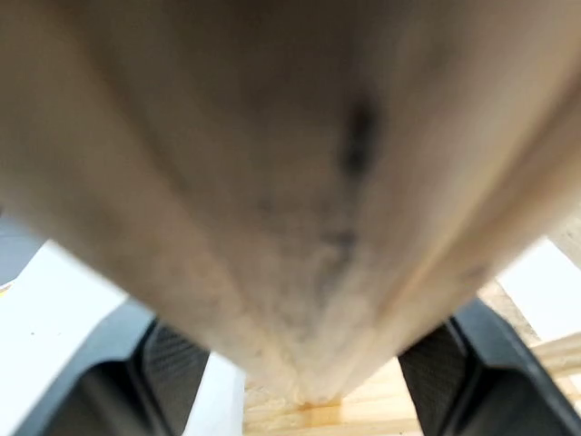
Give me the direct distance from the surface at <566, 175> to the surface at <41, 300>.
14.0 in
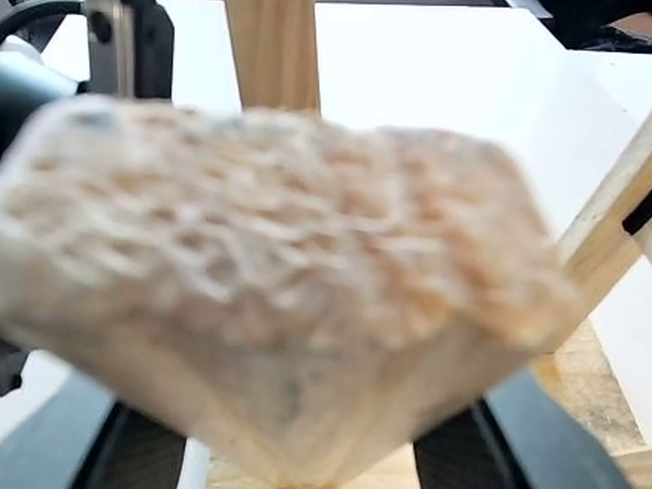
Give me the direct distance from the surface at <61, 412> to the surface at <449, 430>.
2.3 in
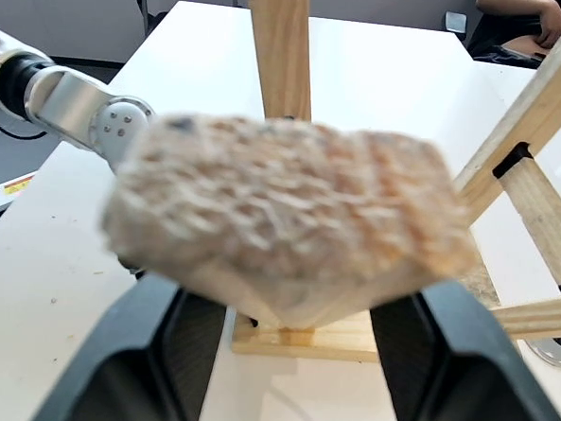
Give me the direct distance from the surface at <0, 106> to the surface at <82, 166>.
3.6 in
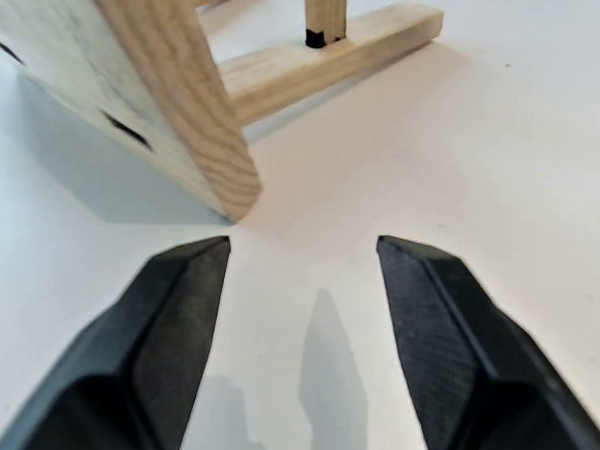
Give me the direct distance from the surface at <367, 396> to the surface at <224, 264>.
2.6 in
